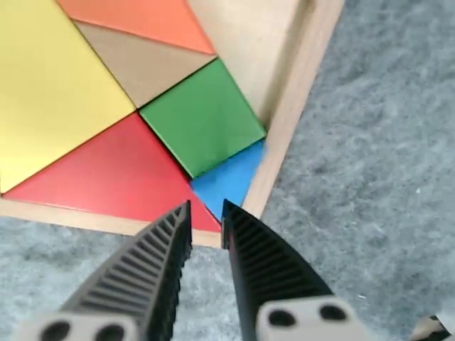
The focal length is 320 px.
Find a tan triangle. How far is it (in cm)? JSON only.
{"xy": [142, 67], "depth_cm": 11.6}
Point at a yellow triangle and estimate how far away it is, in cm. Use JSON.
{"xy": [50, 92], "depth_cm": 11.8}
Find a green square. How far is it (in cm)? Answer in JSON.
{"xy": [202, 117], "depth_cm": 12.5}
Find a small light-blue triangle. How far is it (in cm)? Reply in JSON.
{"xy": [227, 177], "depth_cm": 13.8}
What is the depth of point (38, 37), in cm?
10.9
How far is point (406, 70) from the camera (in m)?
0.133
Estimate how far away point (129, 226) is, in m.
0.150
